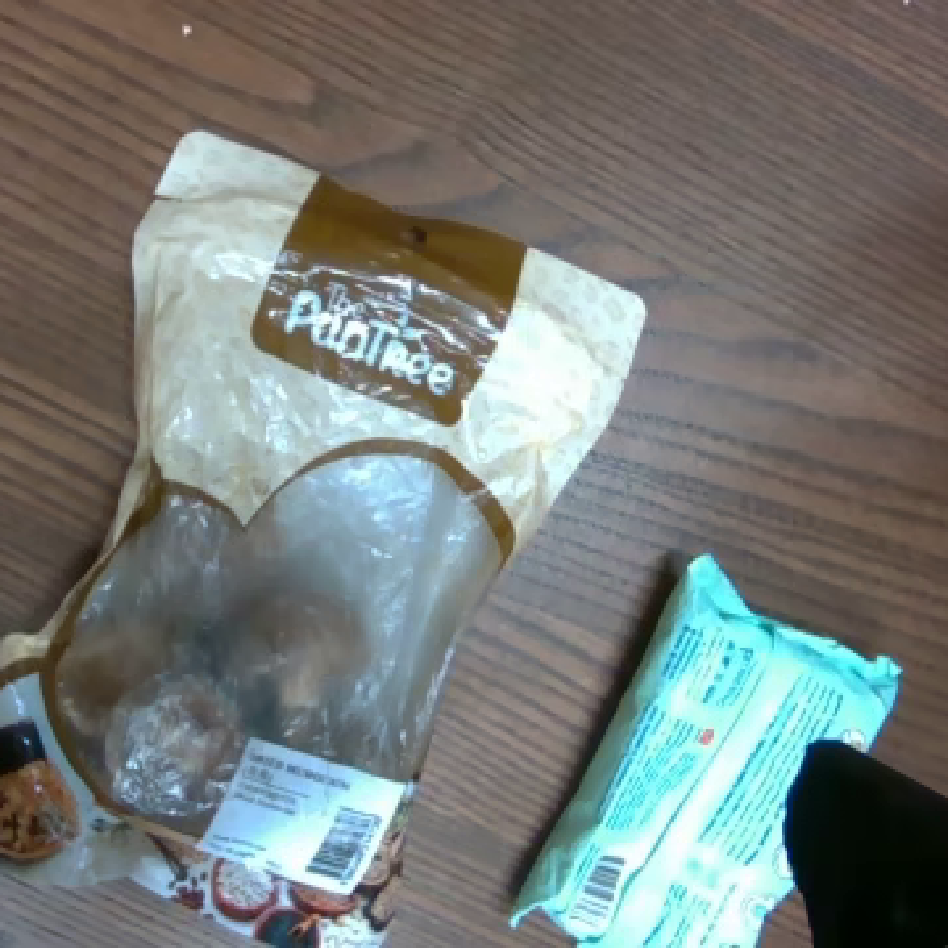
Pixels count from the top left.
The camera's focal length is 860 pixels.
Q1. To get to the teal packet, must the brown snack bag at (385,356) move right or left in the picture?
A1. right

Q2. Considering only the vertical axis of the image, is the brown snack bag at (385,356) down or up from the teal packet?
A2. up

